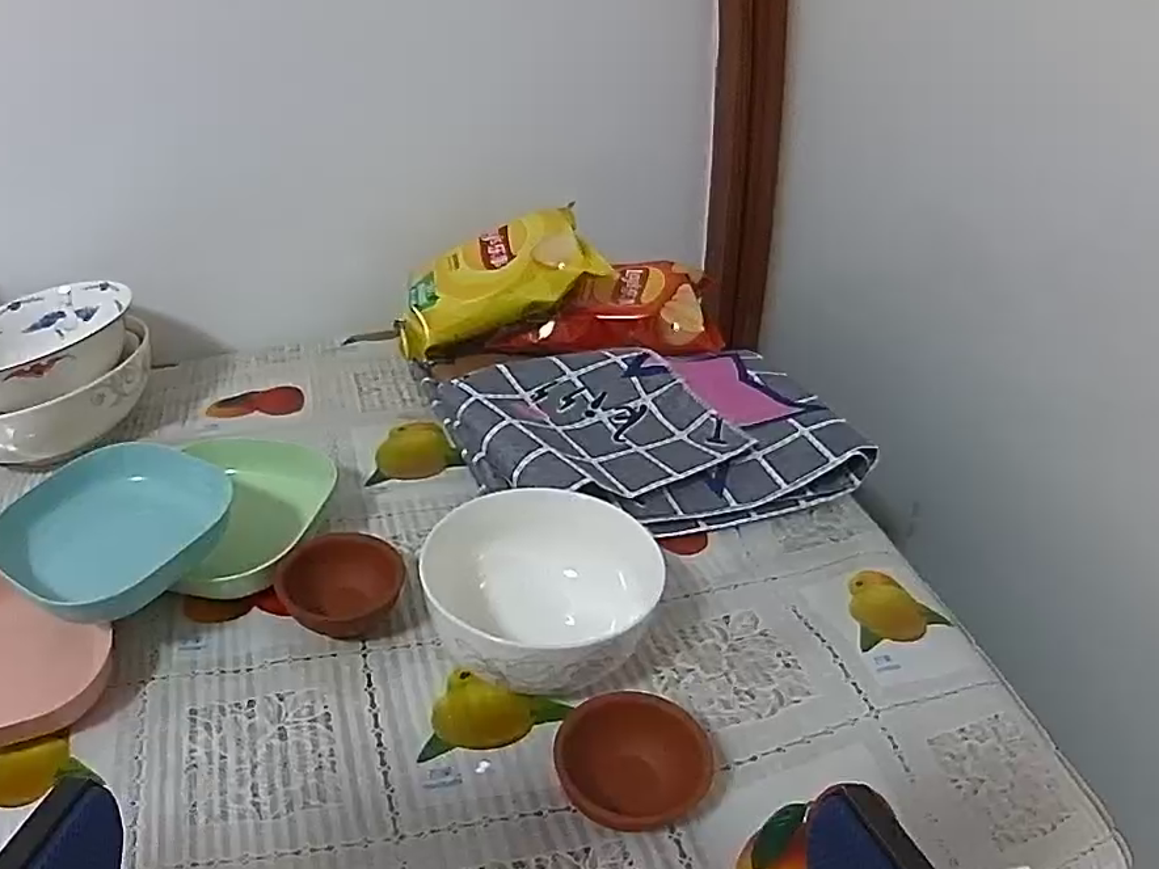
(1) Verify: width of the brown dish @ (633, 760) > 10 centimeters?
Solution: No.
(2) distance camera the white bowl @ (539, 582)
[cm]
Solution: 44.6 centimeters.
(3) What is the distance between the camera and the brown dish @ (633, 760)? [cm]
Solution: 36.2 centimeters.
